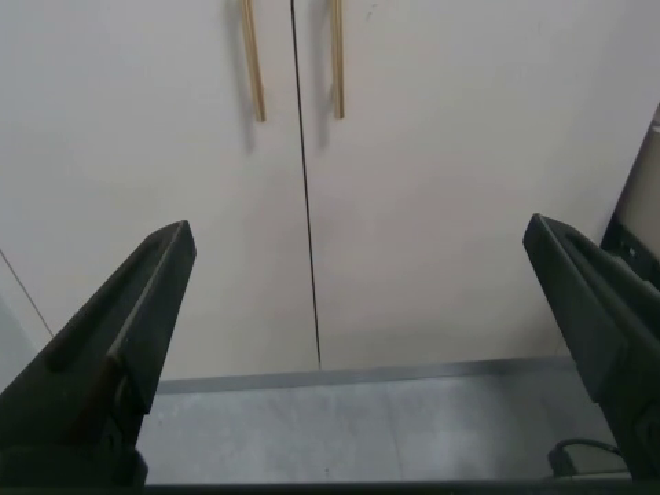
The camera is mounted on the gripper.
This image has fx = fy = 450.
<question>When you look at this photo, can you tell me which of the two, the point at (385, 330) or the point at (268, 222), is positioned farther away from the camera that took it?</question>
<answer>The point at (385, 330) is further.</answer>
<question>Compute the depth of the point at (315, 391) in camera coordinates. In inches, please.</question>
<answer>Looks like 31.5 inches.</answer>
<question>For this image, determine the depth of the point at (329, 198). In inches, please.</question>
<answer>Approximately 21.3 inches.</answer>
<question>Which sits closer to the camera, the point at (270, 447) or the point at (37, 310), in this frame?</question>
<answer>I'd say the point at (37, 310).</answer>
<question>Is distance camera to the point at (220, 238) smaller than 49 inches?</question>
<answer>yep</answer>
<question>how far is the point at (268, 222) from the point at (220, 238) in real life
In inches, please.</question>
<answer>Best guess: 2.6 inches.</answer>
